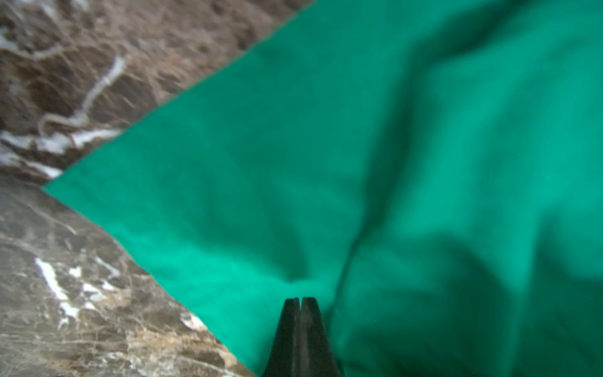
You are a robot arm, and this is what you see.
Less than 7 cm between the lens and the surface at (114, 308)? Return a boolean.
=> False
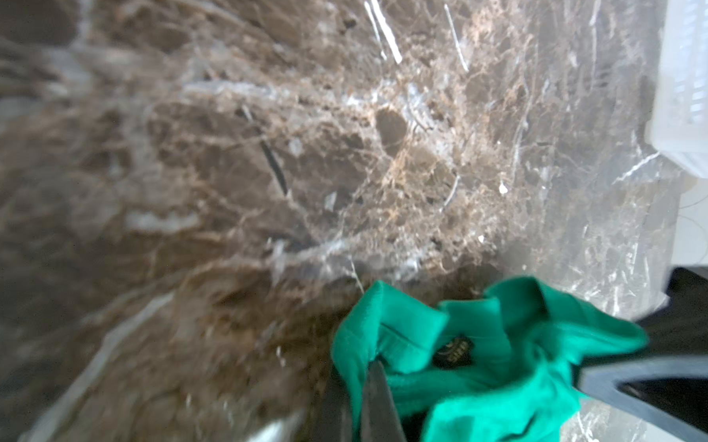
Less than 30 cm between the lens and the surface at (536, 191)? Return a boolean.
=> True
